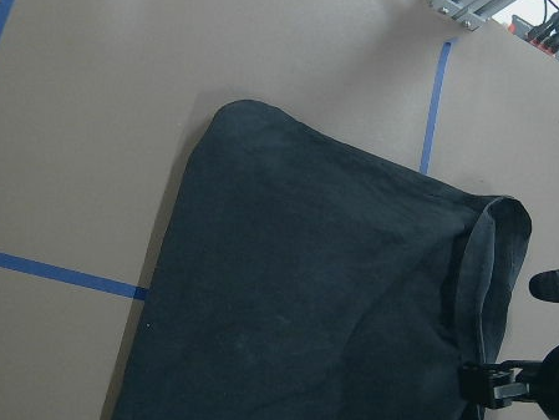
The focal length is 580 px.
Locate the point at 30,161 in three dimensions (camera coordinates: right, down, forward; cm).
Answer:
(-18.5, -3.6, 45.2)

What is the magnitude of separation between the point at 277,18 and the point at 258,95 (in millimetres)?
81

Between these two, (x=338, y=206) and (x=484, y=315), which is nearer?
(x=338, y=206)

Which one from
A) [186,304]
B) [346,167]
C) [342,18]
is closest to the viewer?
[186,304]

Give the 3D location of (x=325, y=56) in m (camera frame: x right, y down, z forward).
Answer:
(0.045, -0.149, 0.574)

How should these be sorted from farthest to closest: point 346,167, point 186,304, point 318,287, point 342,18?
point 342,18 > point 346,167 > point 318,287 > point 186,304

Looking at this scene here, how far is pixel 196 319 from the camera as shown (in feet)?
1.550

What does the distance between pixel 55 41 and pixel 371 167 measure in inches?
11.47

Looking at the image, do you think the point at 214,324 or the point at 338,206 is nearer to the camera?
the point at 214,324

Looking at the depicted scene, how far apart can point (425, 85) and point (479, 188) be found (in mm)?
127

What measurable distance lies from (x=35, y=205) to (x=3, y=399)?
0.141 meters

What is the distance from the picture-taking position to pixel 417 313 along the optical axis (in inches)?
21.68

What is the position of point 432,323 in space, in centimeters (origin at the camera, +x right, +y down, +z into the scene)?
(15.0, 11.1, 55.4)

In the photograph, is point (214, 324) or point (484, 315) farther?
point (484, 315)

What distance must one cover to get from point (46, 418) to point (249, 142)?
26.7 cm

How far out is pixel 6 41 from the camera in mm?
461

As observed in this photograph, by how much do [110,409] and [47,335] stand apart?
0.236 feet

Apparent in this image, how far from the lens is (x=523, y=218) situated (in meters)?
0.593

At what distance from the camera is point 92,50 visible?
1.592 feet

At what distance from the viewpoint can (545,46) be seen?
81.9 centimetres

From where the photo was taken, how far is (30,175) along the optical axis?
45.0 centimetres

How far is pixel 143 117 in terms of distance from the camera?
0.492 metres

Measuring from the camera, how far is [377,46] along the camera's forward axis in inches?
23.68
